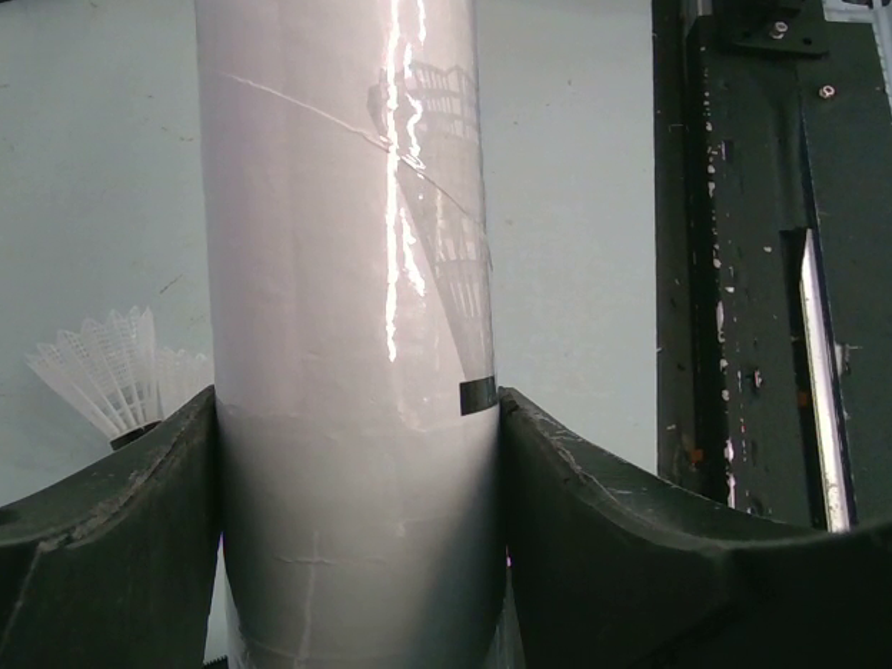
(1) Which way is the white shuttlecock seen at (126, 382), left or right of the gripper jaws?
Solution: left
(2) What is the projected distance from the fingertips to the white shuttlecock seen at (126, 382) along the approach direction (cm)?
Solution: roughly 8.7 centimeters
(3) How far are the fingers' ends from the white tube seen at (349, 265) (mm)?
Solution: roughly 53 millimeters
